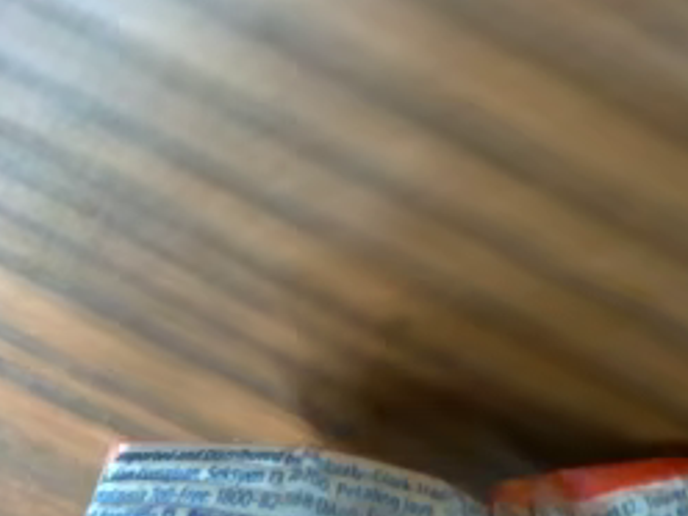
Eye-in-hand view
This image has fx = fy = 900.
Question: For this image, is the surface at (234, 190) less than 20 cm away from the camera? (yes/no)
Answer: Yes

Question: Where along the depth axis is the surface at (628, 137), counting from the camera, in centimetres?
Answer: 6 cm

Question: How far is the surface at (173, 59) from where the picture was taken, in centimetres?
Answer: 7 cm

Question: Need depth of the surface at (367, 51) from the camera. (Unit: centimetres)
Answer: 6 cm

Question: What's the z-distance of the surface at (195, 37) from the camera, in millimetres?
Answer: 70 mm

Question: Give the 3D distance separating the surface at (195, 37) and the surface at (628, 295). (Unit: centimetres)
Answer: 4 cm

